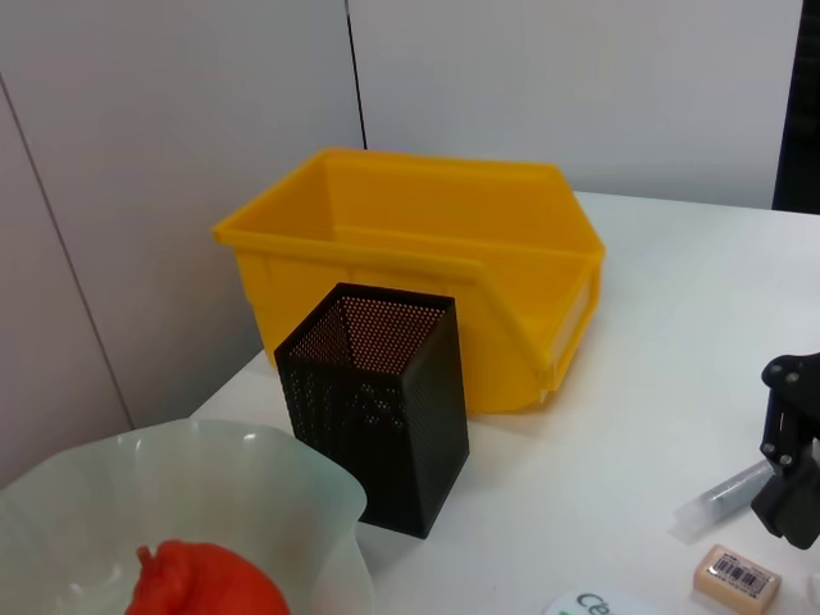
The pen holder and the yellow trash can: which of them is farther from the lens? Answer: the yellow trash can
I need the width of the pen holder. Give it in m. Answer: 0.097 meters
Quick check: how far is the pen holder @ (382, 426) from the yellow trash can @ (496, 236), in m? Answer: 0.220 meters
